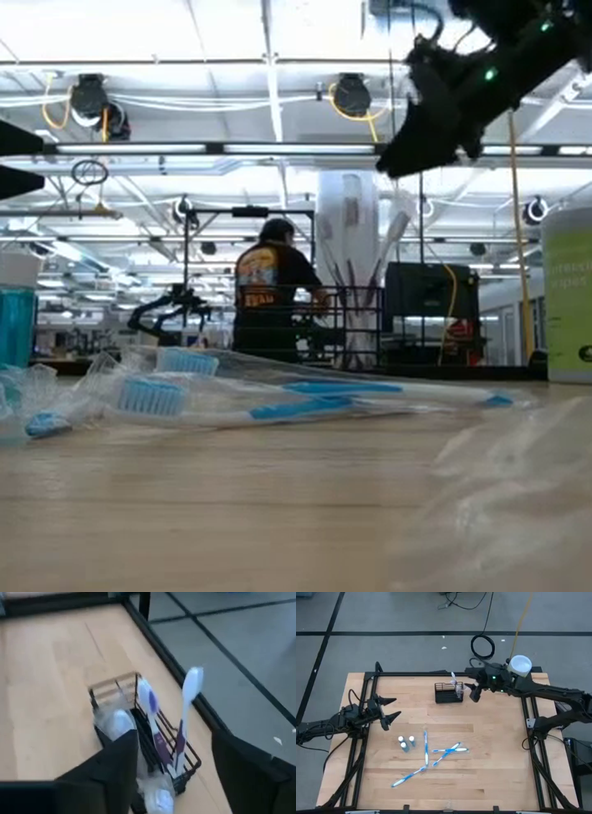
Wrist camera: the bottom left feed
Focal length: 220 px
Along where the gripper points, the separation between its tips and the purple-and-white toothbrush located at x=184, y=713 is 3.9 inches.
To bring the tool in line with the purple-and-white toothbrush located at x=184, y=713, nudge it right.
